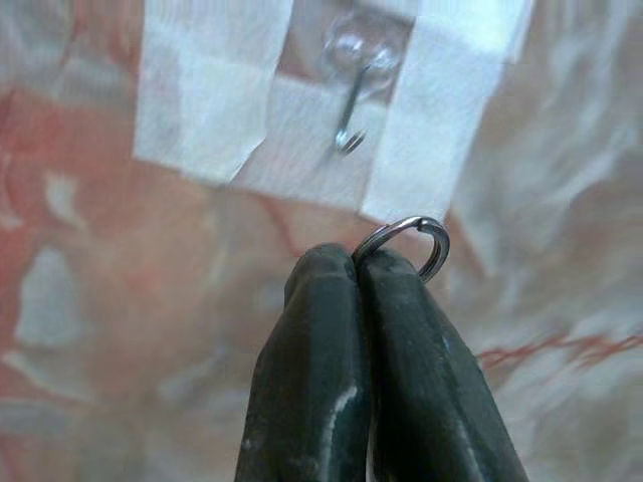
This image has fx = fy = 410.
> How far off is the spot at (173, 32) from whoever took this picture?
approximately 3.9 inches
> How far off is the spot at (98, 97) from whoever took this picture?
approximately 4.0 inches
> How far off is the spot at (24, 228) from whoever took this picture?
approximately 4.4 inches
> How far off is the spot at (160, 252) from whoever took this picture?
approximately 4.9 inches
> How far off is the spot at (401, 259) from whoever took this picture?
approximately 3.8 inches
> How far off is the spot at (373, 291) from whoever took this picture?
approximately 2.9 inches
